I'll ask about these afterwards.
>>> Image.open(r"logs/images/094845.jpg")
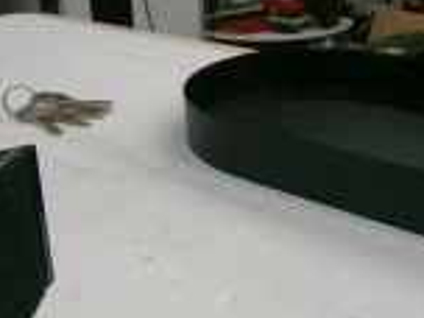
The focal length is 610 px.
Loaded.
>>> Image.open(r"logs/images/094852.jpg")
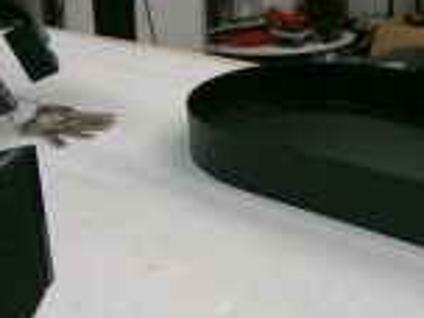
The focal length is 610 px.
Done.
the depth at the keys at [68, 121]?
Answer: 41.6 cm
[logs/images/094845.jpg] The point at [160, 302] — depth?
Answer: 21.9 cm
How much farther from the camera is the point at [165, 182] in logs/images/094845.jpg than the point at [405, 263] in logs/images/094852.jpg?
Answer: 6.7 cm
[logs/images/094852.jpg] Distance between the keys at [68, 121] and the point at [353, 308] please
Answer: 26.0 cm
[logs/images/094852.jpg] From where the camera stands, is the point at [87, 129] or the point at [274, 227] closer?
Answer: The point at [274, 227]
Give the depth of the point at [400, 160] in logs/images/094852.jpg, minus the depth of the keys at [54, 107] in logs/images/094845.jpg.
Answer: -8.4 cm
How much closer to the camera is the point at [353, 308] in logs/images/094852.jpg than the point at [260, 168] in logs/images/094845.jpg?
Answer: 8.0 cm
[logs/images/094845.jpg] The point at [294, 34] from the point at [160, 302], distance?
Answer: 289.5 cm
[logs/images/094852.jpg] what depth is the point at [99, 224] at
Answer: 28.3 cm
